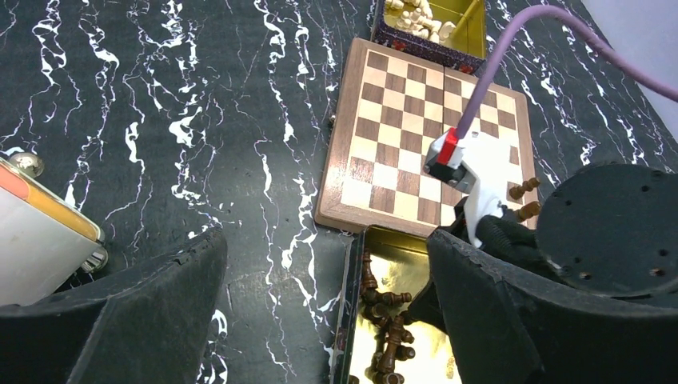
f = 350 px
Prompt: gripper has to go right for the board near 403,95?
A. No
B. Yes
Response: B.

Prompt: How far forward along the tool axis does the board near 403,95 sit relative to the gripper's fingertips?
A. 32.8 centimetres
B. 60.2 centimetres
Response: A.

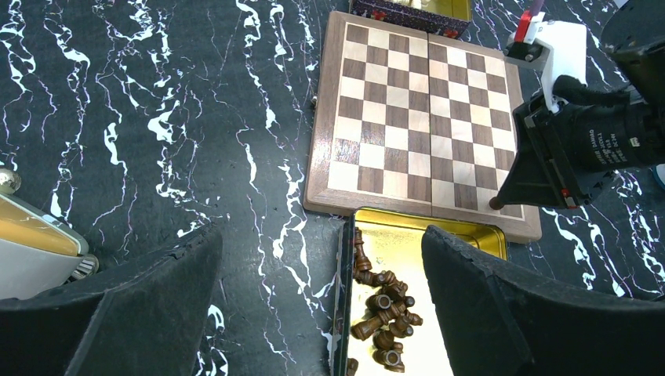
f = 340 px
Prompt: gripper has to go right for the board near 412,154?
A. Yes
B. No
Response: A.

Prompt: How far forward along the tool axis does the tray near 394,230 sit relative to the gripper's fingertips?
A. 25.2 centimetres
B. 13.2 centimetres
Response: B.

